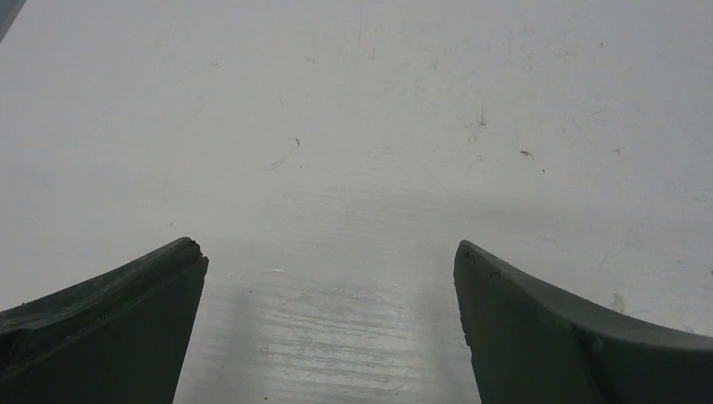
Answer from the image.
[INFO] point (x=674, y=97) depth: 231 millimetres.
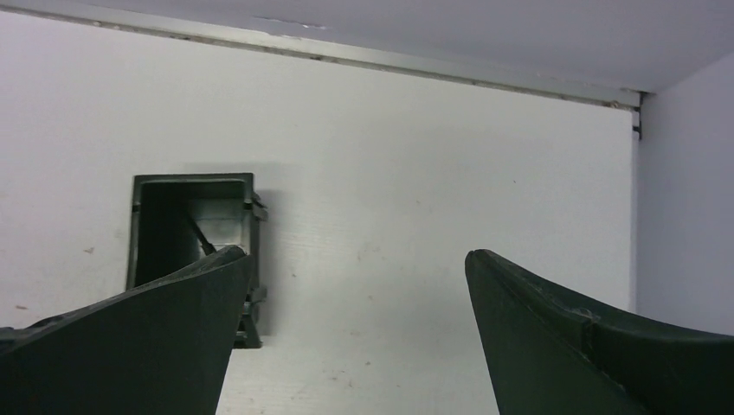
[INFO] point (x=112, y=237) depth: 436 millimetres.
